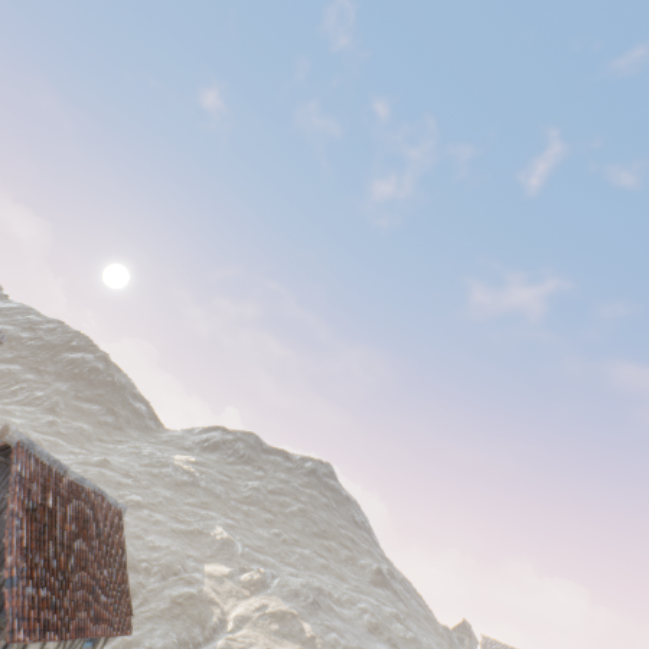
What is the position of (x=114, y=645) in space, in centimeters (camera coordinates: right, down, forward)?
(-1614, 2441, 3418)

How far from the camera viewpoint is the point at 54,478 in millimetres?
11088

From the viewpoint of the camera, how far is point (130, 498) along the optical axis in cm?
6394

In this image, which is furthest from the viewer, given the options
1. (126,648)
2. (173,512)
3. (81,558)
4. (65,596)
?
(173,512)

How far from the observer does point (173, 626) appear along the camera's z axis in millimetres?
39834

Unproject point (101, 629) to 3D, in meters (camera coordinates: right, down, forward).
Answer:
(-5.91, 8.01, 11.77)

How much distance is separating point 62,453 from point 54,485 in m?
72.4

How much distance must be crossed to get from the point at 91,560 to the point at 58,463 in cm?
306

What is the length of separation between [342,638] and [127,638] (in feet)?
87.9

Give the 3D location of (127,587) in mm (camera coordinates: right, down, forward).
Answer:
(-6450, 8521, 14566)

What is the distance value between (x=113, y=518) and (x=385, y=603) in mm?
75901

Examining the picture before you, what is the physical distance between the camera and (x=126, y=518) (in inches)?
2254

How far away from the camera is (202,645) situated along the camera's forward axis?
4015 cm

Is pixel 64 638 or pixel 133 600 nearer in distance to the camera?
pixel 64 638

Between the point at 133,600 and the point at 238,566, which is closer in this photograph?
the point at 133,600

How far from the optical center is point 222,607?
47775mm

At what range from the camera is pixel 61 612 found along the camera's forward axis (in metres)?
9.77

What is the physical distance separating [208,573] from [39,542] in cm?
5145

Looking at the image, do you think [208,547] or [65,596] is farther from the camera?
[208,547]

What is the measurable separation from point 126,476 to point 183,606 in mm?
34757

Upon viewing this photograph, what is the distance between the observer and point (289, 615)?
168 feet

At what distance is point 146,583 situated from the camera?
1771 inches

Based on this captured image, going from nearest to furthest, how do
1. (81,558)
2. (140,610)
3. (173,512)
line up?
(81,558)
(140,610)
(173,512)
